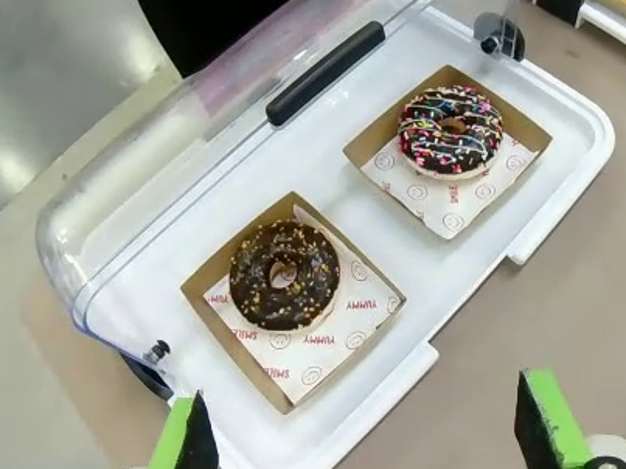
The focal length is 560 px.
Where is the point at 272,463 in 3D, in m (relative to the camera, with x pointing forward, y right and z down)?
(0.412, -0.033, 0.177)

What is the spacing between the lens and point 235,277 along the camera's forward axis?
46.3 centimetres

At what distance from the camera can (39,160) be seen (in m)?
1.803

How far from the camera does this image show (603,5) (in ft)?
1.799

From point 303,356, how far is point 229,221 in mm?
143

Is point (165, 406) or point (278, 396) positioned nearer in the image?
point (278, 396)

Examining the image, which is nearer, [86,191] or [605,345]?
[86,191]

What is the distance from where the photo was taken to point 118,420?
1.516 feet

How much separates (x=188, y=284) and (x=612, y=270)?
0.367 metres

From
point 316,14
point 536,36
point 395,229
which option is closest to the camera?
point 316,14

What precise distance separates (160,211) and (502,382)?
29.0 centimetres

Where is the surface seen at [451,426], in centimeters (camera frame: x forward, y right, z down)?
(41.3, 10.7, 15.1)

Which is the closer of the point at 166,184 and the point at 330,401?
the point at 166,184

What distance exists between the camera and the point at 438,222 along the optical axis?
0.465 m

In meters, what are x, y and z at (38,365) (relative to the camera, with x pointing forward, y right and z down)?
(1.459, -0.793, 0.377)

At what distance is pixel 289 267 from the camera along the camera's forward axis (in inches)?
18.12

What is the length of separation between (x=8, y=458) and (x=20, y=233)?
2.347ft

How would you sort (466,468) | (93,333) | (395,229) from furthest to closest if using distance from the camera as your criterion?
(395,229), (466,468), (93,333)

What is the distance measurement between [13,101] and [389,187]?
199.2 centimetres

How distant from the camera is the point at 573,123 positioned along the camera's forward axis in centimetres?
48.4

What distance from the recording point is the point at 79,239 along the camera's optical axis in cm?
32.3

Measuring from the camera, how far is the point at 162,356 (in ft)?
1.397

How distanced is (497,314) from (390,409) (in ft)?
0.392
